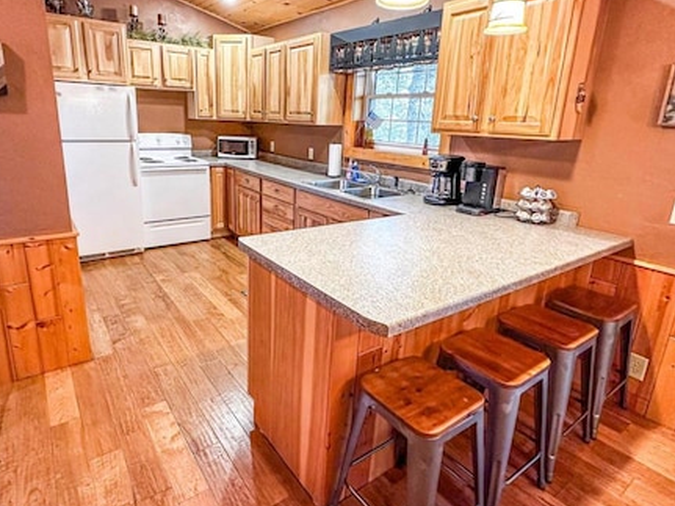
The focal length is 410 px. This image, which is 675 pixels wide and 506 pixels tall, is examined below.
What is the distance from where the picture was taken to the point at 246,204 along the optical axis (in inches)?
174

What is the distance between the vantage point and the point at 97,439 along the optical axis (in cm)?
188

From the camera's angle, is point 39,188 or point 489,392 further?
point 39,188

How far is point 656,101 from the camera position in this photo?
2094mm

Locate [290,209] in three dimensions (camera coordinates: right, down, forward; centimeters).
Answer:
(-45, -41, 375)

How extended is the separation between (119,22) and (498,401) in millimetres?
4868

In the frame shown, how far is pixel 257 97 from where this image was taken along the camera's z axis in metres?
4.49

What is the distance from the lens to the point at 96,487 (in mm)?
1642

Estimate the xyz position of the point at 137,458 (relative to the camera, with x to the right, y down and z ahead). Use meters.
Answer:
(-0.89, 0.89, 1.80)

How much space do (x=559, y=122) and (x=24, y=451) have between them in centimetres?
296

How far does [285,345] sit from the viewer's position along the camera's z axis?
5.41 ft

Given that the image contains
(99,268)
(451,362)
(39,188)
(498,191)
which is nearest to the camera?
(451,362)

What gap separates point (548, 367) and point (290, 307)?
3.21ft

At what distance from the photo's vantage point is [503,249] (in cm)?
189

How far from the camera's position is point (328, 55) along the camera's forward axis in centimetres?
363

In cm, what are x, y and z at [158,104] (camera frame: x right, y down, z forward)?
(-215, -179, 466)

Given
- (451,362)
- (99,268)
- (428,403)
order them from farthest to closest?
(99,268) > (451,362) > (428,403)

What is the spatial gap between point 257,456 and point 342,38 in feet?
10.7

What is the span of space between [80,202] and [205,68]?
2.08 meters

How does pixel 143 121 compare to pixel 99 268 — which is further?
pixel 143 121

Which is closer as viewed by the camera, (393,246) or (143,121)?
(393,246)

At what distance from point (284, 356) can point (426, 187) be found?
2058mm

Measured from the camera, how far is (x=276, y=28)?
4621 mm
